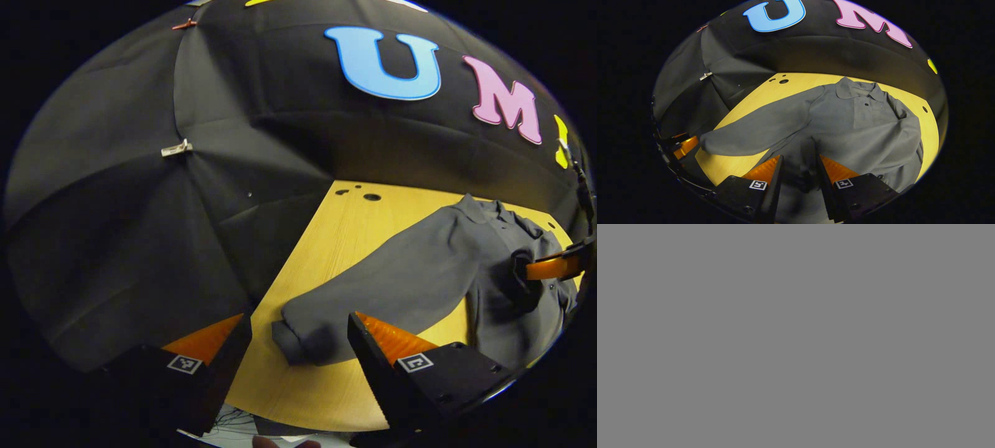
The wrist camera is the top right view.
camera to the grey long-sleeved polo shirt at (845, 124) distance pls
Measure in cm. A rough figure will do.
About 26 cm.
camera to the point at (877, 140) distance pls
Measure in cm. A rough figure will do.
About 19 cm.
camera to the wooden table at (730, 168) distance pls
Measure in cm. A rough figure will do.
About 21 cm.
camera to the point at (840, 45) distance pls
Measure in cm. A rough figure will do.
About 31 cm.
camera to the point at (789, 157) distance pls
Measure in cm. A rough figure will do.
About 22 cm.
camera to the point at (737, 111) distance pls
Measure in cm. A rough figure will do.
About 42 cm.
